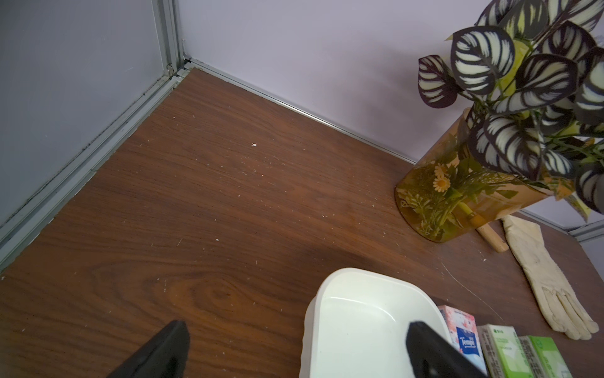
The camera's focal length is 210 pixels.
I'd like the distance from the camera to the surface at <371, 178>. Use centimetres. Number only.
43.8

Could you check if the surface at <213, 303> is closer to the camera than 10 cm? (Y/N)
N

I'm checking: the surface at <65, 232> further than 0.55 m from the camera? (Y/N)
N

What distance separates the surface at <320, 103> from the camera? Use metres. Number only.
0.480

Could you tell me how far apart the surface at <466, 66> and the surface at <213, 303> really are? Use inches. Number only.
13.0

